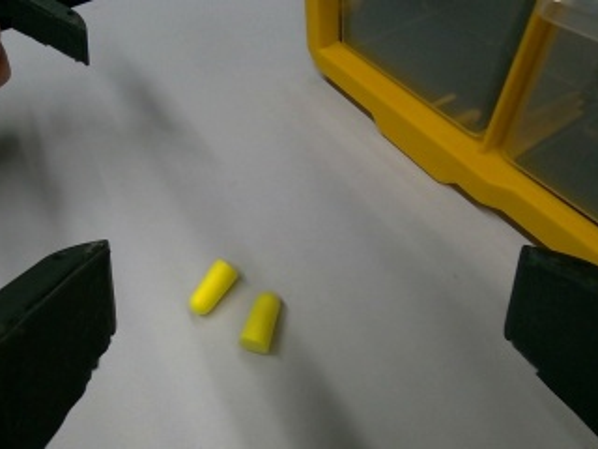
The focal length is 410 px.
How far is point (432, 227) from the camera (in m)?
0.195
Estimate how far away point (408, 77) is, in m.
0.213
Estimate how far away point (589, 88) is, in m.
0.134
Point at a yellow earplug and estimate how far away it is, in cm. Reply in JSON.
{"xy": [221, 277], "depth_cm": 18.0}
